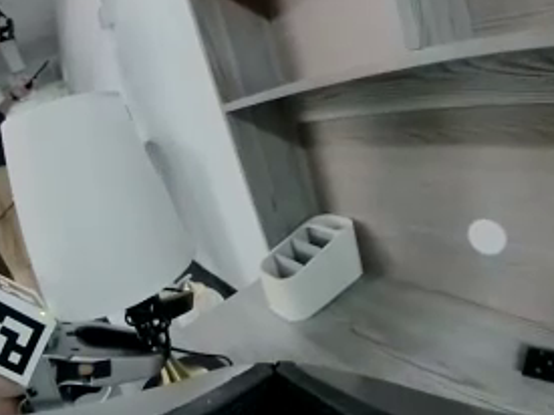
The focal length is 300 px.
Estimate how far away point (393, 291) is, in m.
0.475
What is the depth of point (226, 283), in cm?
133.2
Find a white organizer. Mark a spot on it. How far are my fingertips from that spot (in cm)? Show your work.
Where the fingertips would meet: at (267, 352), depth ~ 10.7 cm
White organizer: at (313, 264), depth ~ 46.3 cm
Ahead = object depth - fingertip depth = 46.3 - 10.7 = 35.6 cm
Right of the fingertips ~ 4.8 cm
Down from the fingertips ~ 3.2 cm
Total distance = sqrt(ahead**2 + right**2 + down**2) = sqrt(35.6**2 + 4.8**2 + 3.2**2) = 36.1 cm
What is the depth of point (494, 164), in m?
0.303
